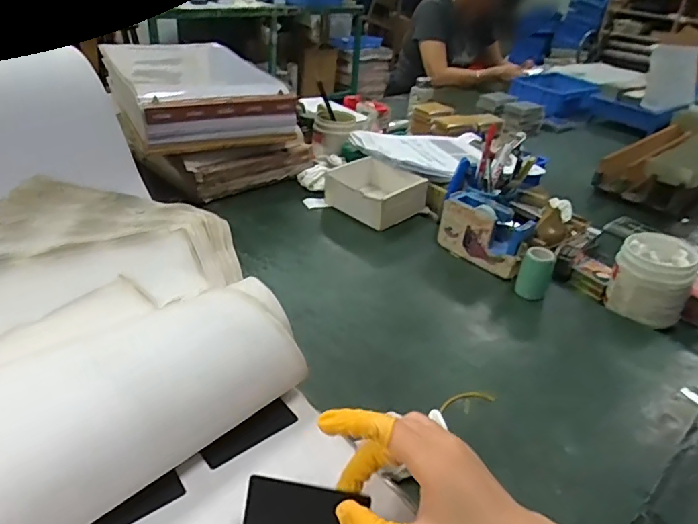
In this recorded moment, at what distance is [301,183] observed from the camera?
0.925 m

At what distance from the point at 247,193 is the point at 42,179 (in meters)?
0.340

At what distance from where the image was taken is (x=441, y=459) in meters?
0.321

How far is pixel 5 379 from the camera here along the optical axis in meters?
0.363

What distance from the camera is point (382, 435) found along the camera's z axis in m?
0.326

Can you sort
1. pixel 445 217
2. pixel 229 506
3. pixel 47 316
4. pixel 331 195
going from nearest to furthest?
pixel 229 506 < pixel 47 316 < pixel 445 217 < pixel 331 195

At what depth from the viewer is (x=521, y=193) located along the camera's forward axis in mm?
823

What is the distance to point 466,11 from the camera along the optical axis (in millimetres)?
1732

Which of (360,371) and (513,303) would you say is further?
(513,303)

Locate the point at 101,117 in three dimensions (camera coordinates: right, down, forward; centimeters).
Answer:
(-31.6, -18.4, 65.7)

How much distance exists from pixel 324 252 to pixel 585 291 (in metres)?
0.394

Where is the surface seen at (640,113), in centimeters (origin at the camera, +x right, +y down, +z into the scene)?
(75.6, -38.4, 133.8)

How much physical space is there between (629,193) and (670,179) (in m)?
0.081

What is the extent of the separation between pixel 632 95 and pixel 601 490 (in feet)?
3.889

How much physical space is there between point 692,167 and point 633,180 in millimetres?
97

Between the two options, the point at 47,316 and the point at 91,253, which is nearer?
the point at 47,316

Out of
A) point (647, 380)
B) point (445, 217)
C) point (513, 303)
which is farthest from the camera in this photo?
point (445, 217)

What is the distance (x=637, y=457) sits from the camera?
1.633 ft

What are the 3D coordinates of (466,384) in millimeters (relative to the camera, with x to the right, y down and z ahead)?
(127, 132, 555)

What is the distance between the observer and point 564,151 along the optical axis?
1.316m

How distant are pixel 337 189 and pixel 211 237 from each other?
9.65 inches

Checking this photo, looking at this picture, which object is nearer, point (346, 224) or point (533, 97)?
point (346, 224)

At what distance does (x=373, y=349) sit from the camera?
1.924 feet
